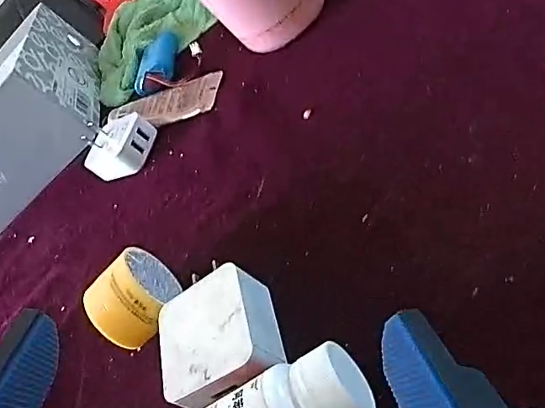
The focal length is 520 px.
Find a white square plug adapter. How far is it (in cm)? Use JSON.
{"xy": [219, 347], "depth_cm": 18.2}
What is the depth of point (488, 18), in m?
0.199
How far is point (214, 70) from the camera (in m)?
0.356
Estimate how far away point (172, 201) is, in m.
0.301
